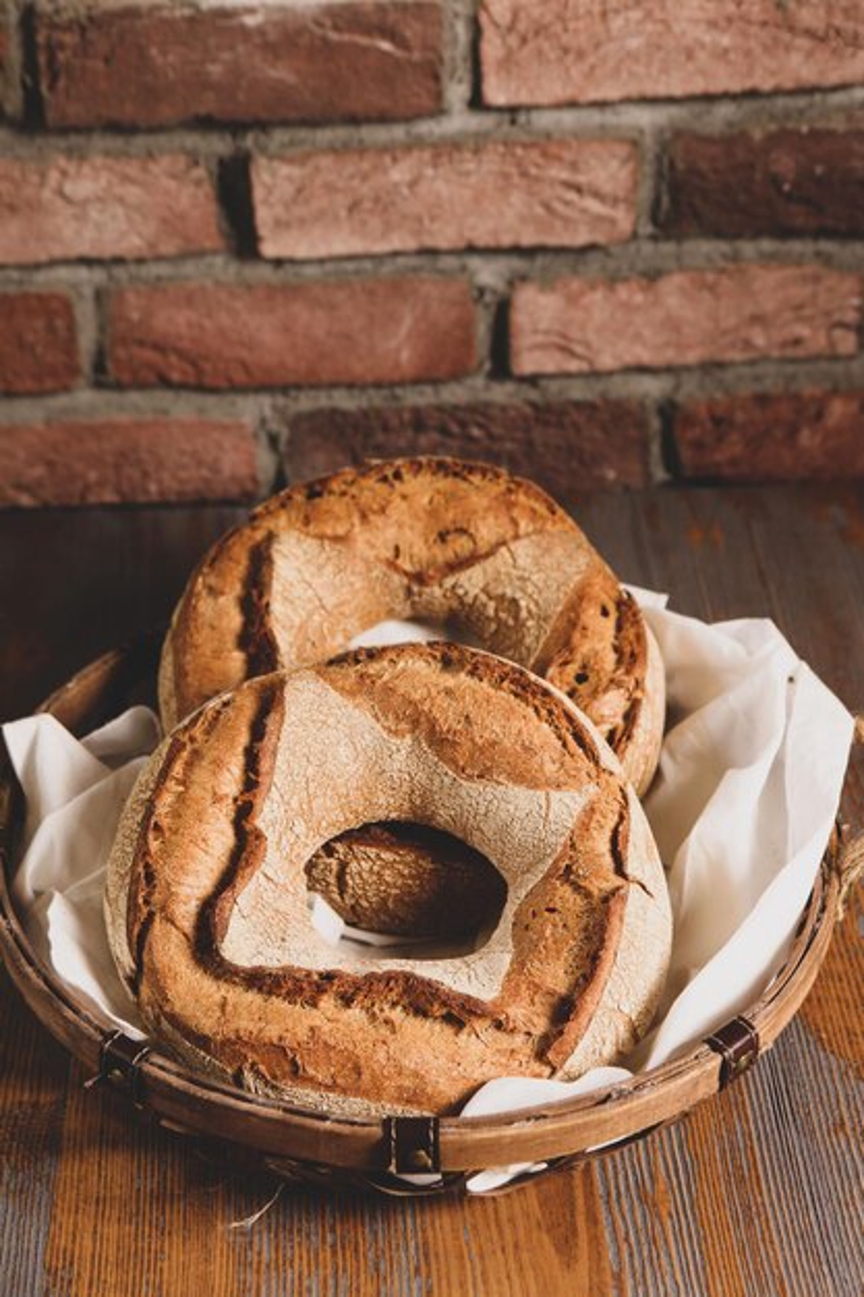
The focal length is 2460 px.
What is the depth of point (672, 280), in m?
1.44
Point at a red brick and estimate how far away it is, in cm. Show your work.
Location: (444, 197)
Edge pixels: (257, 206), (635, 189)
Size in the image = √((635 − 257)² + (206 − 189)²) = 378 px
Physical size ≈ 21.4 cm
Depth = focal length × physical size ÷ size in the image = 2460 × 21.4 ÷ 378 = 139.3 cm
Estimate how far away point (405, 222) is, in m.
1.41
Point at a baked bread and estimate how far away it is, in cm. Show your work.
Location: (347, 777)
Edge pixels: (110, 877), (666, 889)
Size in the image = √((666 − 110)² + (889 − 877)²) = 556 px
Physical size ≈ 23.8 cm
Depth = focal length × physical size ÷ size in the image = 2460 × 23.8 ÷ 556 = 105.3 cm
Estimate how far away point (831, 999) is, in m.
1.15
